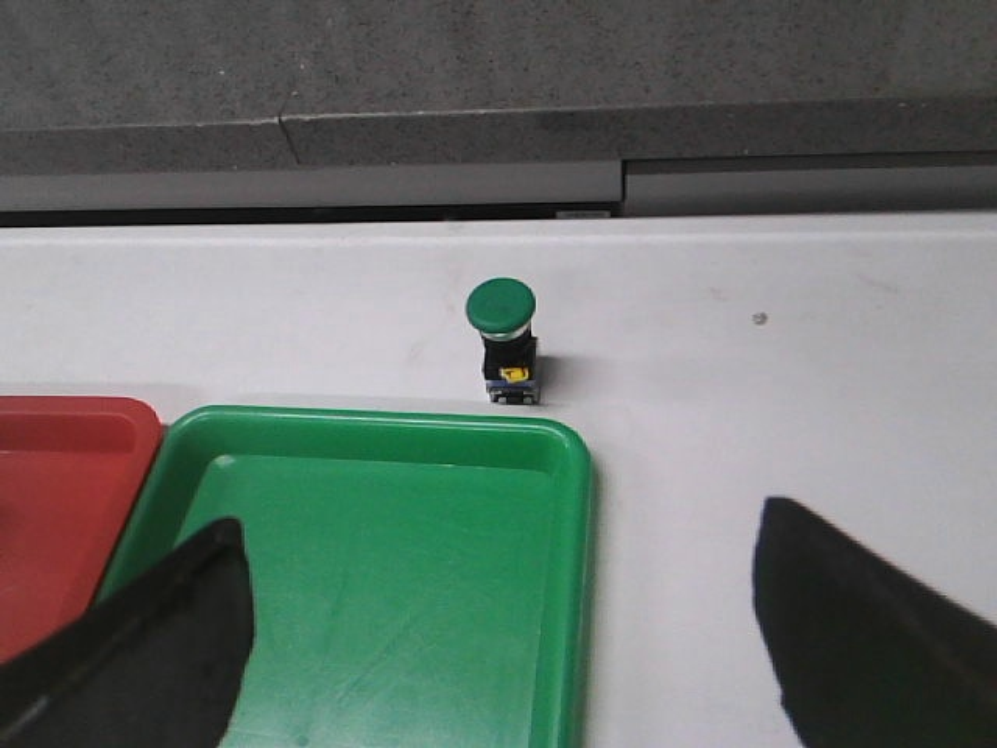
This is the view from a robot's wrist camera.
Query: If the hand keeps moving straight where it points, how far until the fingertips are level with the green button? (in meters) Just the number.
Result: 0.298
